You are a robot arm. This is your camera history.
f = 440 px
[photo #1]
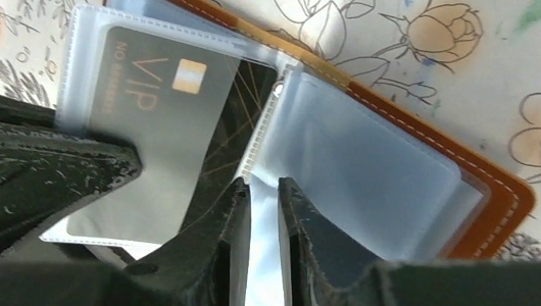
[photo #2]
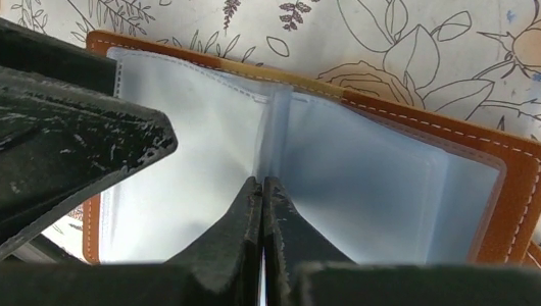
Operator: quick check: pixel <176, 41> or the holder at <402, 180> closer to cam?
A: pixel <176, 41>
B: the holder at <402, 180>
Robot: B
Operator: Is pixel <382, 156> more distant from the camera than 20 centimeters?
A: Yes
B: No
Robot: B
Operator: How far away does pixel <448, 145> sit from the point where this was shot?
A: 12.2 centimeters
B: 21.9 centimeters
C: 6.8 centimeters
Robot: A
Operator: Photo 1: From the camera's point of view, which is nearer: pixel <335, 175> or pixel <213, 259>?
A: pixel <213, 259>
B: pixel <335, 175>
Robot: A
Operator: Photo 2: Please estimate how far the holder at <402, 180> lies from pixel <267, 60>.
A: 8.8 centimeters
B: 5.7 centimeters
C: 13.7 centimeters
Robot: B
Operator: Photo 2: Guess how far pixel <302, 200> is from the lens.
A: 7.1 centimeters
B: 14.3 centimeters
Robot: B
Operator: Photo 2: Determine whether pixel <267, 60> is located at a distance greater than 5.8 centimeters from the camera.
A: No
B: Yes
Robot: B
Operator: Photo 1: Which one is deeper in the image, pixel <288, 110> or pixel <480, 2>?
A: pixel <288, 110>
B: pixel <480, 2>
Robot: A
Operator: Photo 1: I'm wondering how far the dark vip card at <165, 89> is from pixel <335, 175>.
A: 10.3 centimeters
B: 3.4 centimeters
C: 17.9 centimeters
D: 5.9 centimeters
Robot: D
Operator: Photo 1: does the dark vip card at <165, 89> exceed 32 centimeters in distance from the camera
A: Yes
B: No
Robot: B
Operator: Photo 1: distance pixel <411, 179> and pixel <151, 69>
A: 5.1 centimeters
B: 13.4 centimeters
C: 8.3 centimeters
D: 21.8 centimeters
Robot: C
